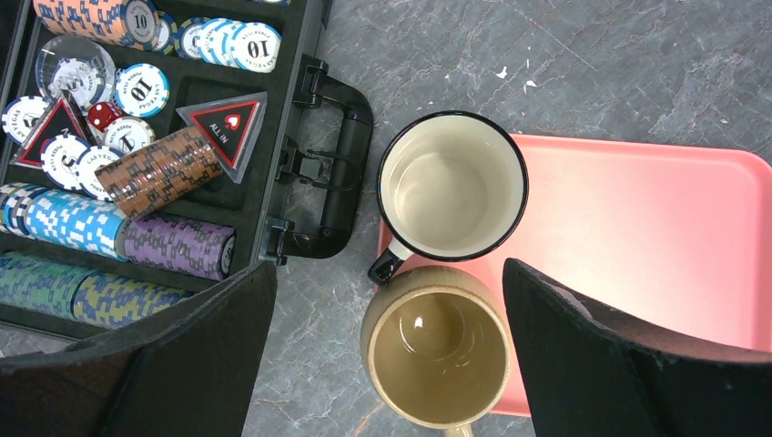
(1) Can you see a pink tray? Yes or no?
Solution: yes
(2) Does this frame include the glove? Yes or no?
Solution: no
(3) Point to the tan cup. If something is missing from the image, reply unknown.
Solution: (x=437, y=357)
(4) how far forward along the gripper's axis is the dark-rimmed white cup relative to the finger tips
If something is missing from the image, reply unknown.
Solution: around 13.9 centimetres
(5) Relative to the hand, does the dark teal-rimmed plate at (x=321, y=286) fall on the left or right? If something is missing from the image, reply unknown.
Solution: unknown
